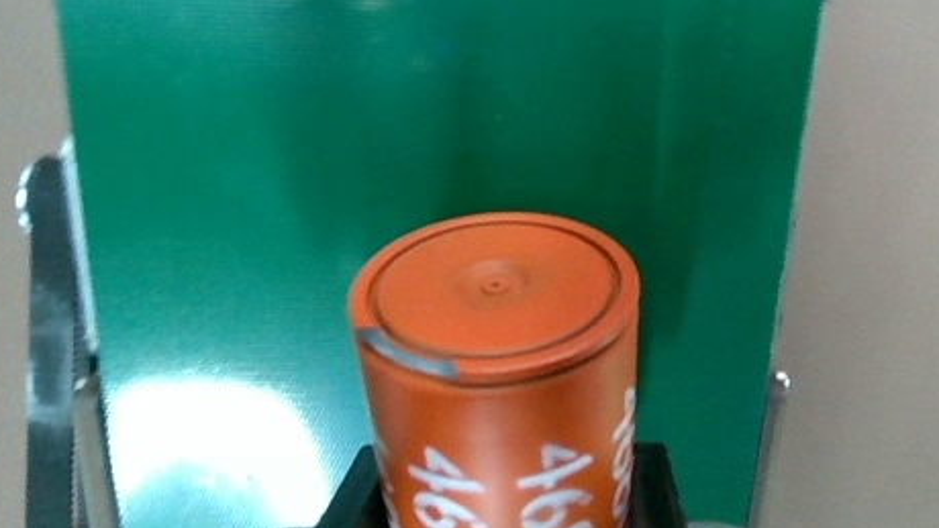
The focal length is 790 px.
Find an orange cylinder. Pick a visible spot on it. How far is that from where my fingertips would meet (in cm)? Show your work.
Where the fingertips would meet: pixel (514, 487), depth: about 16.4 cm
Orange cylinder: pixel (497, 321), depth: about 11.5 cm
Ahead = object depth - fingertip depth = 11.5 - 16.4 = -4.9 cm
Right of the fingertips: about 0.1 cm
Down from the fingertips: about -4.3 cm
Distance = sqrt(ahead^2 + right^2 + down^2) = sqrt((-4.9)^2 + 0.1^2 + (-4.3)^2) = 6.5 cm
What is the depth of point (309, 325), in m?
0.17
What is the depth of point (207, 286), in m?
0.17
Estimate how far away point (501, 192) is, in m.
0.17
